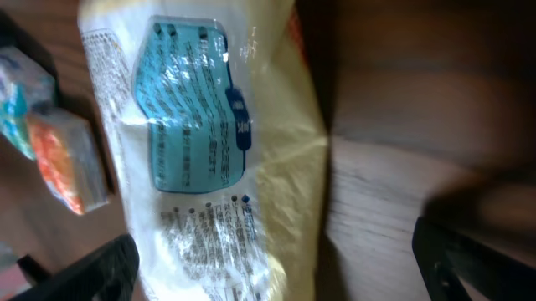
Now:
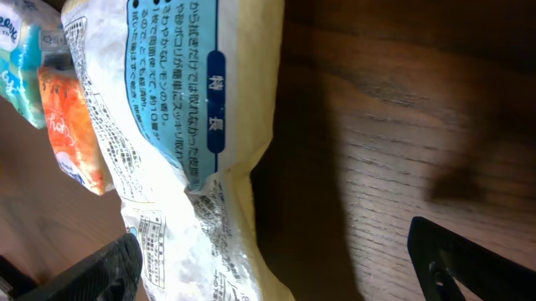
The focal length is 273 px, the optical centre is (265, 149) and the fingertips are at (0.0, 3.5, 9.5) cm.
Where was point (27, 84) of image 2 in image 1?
[17, 127]
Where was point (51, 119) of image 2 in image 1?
[39, 154]
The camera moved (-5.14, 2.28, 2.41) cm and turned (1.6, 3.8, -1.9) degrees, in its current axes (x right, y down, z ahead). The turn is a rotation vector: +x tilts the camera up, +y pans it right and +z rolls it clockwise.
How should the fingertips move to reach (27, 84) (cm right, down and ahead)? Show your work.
In image 1: (17, 127)
Lens distortion: small
Corrected for the turn = (17, 127) rotated by (-1.6, -3.8, 1.9) degrees = (-17, 124)
Shift in x = -17 - 27 = -44 px
Pixels from centre = -17 - 265 = -282 px
Depth = (focal length * move right - pixels from centre * move ahead) / shift = (273 * (-5.14) - (-282) * 2.41) / (-44) = (-1403.22 - (-679.62)) / (-44) = -723.6 / (-44) = 16.4 cm
Right of the camera ≈ -14.5 cm
Down from the camera ≈ -4.0 cm
From the fingertips = (right, down, depth) - fingertips = (-14.5, -4.0, 16.4) - (0.0, 3.5, 9.5) = (-14.5, -7.5, 6.9) cm
Is that point where the fingertips would close? no
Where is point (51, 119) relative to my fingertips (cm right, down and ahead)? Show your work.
In image 1: (39, 154)
Lens distortion: small
Corrected for the turn = (39, 154) rotated by (-1.6, -3.8, 1.9) degrees = (6, 154)
Shift in x = 6 - 51 = -45 px
Pixels from centre = 6 - 265 = -259 px
Depth = (focal length * move right - pixels from centre * move ahead) / shift = (273 * (-5.14) - (-259) * 2.41) / (-45) = (-1403.22 - (-624.19)) / (-45) = -779.03 / (-45) = 17.3 cm
Right of the camera ≈ -13.8 cm
Down from the camera ≈ -1.9 cm
From the fingertips = (right, down, depth) - fingertips = (-13.8, -1.9, 17.3) - (0.0, 3.5, 9.5) = (-13.8, -5.4, 7.8) cm
Is that point where the fingertips would close? no
